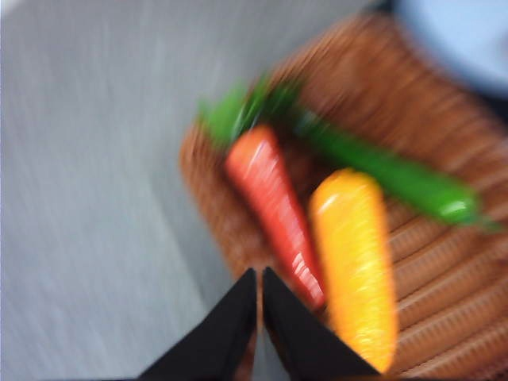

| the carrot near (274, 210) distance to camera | 27.3 cm |
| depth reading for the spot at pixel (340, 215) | 24.9 cm |
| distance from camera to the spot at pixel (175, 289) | 34.3 cm |
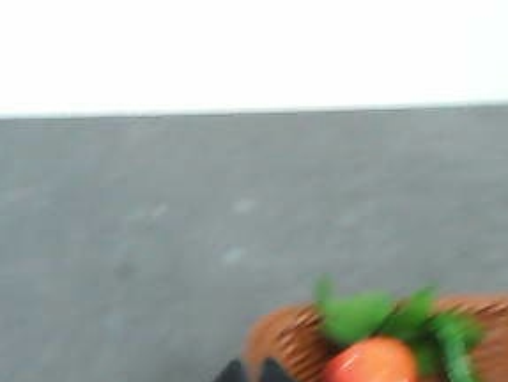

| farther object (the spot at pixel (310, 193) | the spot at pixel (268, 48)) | The spot at pixel (268, 48) |
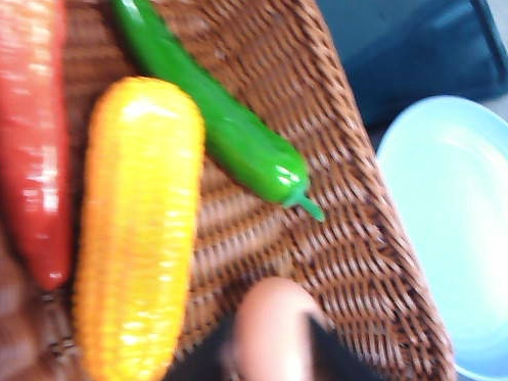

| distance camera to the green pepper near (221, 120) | 23.6 cm |
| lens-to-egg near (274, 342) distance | 20.2 cm |
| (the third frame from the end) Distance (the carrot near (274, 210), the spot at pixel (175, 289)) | 14.1 cm |
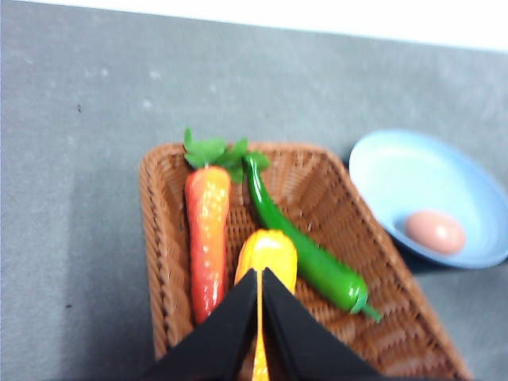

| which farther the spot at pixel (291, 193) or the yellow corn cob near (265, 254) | The spot at pixel (291, 193) |
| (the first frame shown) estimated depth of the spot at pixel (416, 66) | 25.6 cm |
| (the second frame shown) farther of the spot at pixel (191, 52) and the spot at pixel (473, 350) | The spot at pixel (191, 52) |
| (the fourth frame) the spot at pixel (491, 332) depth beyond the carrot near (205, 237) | 6.5 cm |
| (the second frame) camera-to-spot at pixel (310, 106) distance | 82.8 cm |
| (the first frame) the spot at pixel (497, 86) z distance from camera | 28.6 cm |
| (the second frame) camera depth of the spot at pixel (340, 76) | 81.7 cm |
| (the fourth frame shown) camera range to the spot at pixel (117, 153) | 39.5 cm |
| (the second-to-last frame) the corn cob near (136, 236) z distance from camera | 18.2 cm |
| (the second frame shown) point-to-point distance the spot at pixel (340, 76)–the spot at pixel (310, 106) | 4.3 cm |
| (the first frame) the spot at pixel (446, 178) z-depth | 25.5 cm |
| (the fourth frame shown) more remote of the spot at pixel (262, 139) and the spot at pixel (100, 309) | The spot at pixel (262, 139) |
